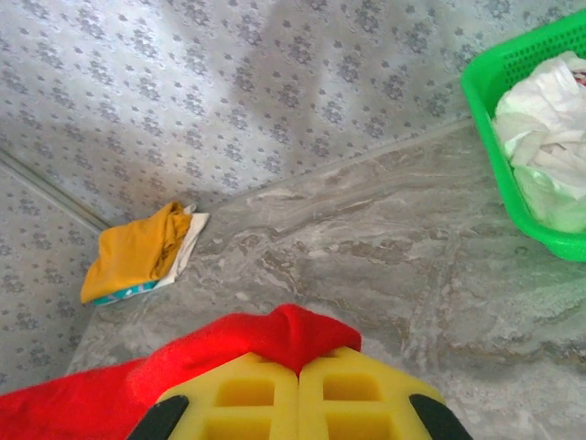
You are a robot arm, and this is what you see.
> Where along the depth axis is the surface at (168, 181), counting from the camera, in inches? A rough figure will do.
33 in
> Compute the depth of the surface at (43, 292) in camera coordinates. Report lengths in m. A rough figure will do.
0.83 m
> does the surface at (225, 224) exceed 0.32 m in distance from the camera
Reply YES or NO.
YES
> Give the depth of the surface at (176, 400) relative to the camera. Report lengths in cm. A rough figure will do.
6 cm
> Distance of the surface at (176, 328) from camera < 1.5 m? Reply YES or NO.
YES
